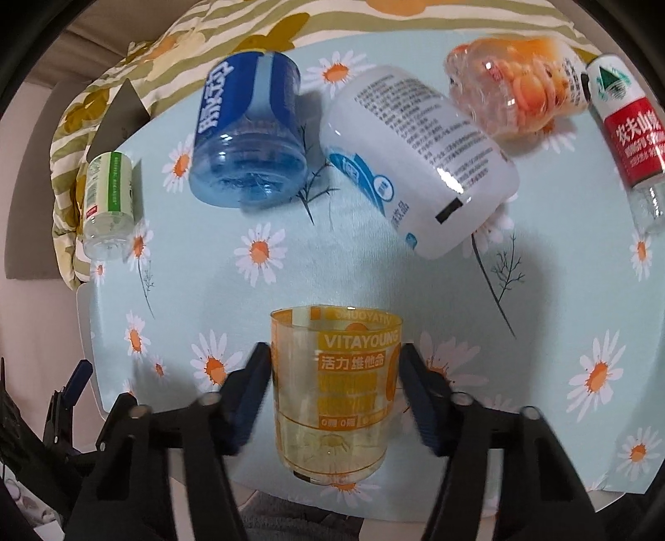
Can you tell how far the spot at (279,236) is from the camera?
0.155 m
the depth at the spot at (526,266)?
0.113 m
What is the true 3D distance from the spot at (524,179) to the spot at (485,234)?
0.046 m
